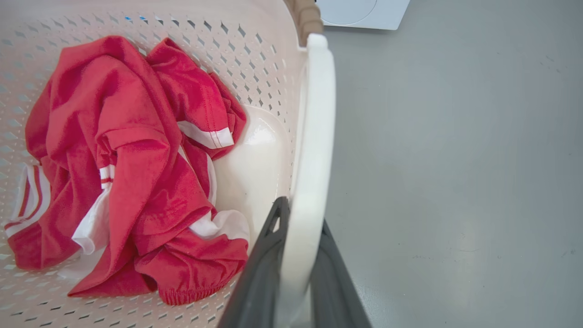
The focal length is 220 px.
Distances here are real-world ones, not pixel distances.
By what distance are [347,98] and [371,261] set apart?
0.159 m

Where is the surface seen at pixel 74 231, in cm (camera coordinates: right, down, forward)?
(-16.5, 5.1, 16.5)

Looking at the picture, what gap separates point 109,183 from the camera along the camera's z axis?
0.161m

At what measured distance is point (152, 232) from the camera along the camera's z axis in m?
0.151

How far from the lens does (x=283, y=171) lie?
205mm

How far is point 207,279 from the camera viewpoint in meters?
0.160

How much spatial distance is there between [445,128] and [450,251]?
114 mm

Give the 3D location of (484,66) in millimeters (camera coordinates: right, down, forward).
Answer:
(194, -98, 217)

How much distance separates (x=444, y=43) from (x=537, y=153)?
0.137 m

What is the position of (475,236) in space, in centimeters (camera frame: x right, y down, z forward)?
(16.5, 6.5, 19.7)

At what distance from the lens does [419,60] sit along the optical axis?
225mm

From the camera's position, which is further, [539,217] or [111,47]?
[539,217]

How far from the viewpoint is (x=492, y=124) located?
0.209 metres

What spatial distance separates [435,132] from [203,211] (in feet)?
0.718

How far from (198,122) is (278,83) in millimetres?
72

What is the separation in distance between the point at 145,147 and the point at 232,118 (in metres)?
0.068

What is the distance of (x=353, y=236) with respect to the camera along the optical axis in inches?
8.28

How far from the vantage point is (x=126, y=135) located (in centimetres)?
14.4

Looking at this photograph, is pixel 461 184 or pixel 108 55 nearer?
pixel 108 55

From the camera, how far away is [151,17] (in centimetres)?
13.4

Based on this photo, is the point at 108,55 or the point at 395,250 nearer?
the point at 108,55
